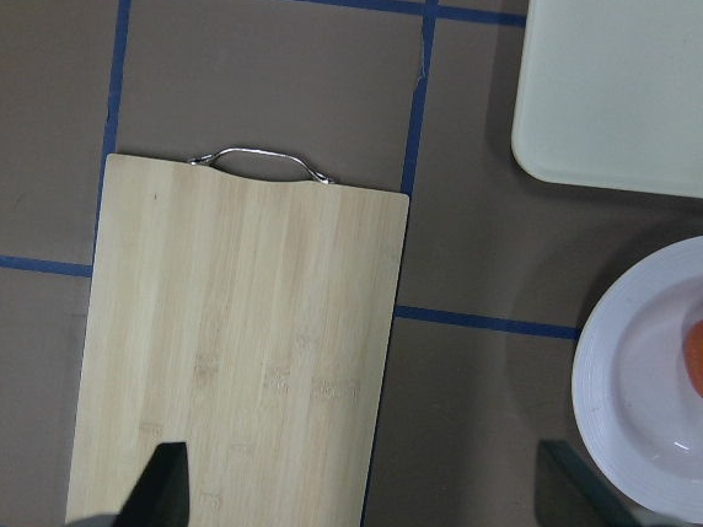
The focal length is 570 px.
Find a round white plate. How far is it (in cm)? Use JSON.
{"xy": [638, 407], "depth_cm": 45.0}
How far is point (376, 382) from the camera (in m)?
0.46
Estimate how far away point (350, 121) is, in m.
0.46
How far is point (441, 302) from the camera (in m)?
0.46
